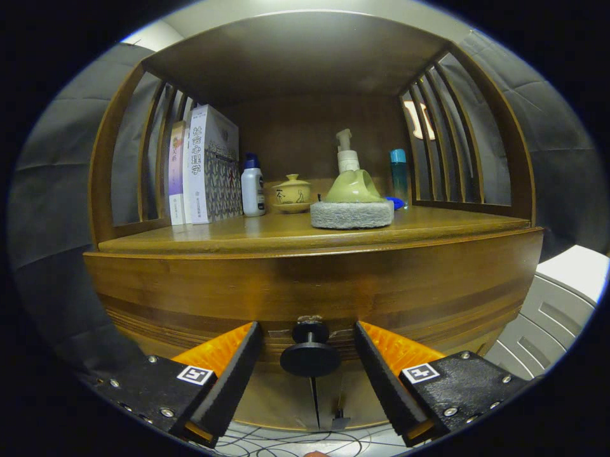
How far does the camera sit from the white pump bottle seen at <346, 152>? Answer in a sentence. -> From the lens, the white pump bottle seen at <346, 152> is about 40.0 cm away.
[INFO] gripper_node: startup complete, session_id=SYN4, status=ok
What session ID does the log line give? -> The session ID in the log line is SYN4.
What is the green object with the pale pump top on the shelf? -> It is a pump bottle.
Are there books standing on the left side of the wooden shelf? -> Yes, books are standing upright on the left side of the shelf.
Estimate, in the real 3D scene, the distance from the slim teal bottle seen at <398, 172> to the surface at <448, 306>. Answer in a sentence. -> The 3D distance between the slim teal bottle seen at <398, 172> and the surface at <448, 306> comes to 33.2 cm.
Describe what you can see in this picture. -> Your two gripper fingers reach toward the dark knob of a wooden cabinet, whose open shelf holds books, bottles, a small lidded cup and a grey block-like object.
